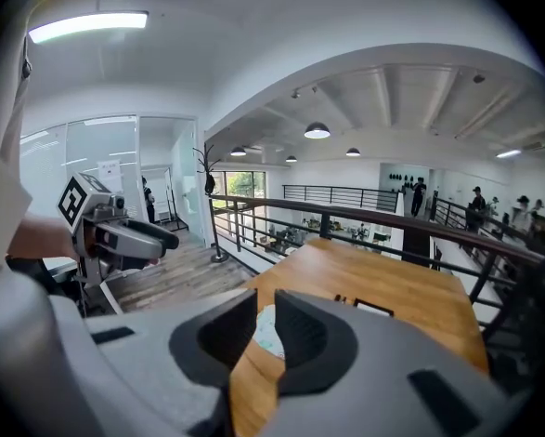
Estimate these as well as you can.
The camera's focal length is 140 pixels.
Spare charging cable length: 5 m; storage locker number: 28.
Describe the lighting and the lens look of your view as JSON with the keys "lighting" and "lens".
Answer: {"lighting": "bright indoor", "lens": "wide-angle fisheye with dark corners"}
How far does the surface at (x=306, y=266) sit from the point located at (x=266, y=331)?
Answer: 41 cm.
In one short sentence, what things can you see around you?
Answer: I can see a wooden table, dark railings, hanging lamps, glass partitions, another gripper and a few people.
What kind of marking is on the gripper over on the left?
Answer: A black-and-white square fiducial marker
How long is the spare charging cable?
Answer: 5 m
